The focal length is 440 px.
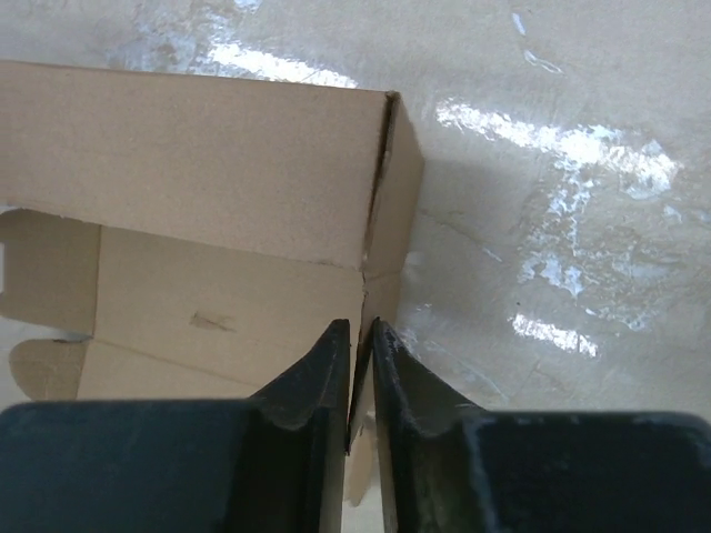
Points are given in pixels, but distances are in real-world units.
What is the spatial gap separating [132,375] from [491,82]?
0.822 ft

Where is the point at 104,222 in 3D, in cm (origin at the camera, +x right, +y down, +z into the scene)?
(-8.5, -1.7, 14.2)

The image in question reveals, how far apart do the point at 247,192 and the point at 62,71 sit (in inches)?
2.84

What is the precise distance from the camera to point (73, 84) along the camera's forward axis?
135 millimetres

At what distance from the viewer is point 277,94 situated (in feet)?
0.391

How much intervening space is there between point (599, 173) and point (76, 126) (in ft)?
0.658

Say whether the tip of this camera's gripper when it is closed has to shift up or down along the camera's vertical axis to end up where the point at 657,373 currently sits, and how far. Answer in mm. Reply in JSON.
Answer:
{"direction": "down", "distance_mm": 29}

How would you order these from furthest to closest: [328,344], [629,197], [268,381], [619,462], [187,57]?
[187,57], [629,197], [328,344], [268,381], [619,462]

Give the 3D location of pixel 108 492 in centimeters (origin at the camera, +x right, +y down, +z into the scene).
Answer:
(-1.8, 1.5, 3.0)

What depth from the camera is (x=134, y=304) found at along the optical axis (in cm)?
24.8

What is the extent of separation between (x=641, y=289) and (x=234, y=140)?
183 mm

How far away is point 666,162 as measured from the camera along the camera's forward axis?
0.597 ft

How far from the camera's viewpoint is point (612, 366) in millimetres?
207

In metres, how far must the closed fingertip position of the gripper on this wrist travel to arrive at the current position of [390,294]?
0.036

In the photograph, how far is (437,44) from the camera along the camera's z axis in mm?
191

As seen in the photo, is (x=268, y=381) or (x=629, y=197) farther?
(x=629, y=197)

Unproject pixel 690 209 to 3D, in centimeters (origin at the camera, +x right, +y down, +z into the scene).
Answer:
(13.9, -2.7, 18.4)

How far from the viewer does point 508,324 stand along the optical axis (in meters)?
0.214

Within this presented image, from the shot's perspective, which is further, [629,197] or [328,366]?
[629,197]

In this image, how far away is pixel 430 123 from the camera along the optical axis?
0.655 ft

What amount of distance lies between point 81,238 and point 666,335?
30.2 cm

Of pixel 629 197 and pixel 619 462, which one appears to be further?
pixel 629 197

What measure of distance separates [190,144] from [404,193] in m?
0.074

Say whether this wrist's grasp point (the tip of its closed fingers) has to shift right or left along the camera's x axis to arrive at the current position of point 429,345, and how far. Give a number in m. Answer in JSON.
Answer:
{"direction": "right", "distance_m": 0.035}

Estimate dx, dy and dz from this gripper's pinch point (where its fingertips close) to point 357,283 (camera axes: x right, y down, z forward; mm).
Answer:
(-2, -13, 69)

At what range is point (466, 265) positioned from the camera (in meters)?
0.211

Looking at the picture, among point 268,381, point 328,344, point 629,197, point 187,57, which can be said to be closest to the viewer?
point 268,381
